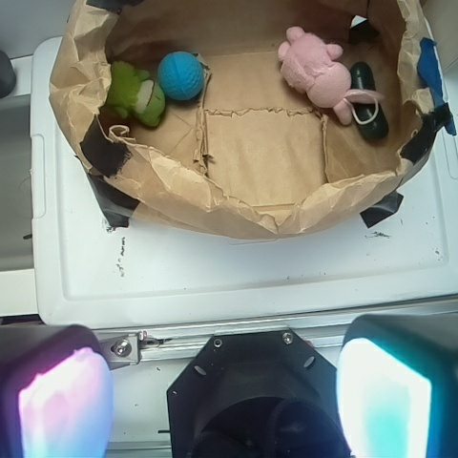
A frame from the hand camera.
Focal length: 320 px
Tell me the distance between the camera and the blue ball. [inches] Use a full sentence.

The blue ball lies at roughly 10.3 in from the camera.

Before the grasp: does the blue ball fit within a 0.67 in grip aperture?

no

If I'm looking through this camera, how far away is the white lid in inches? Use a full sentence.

The range from the camera to the white lid is 11.3 in.

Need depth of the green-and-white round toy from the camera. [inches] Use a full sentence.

The camera sees the green-and-white round toy at a depth of 10.7 in.

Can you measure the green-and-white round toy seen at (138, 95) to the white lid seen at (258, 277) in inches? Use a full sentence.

Measured point to point, the green-and-white round toy and the white lid are 7.6 in apart.

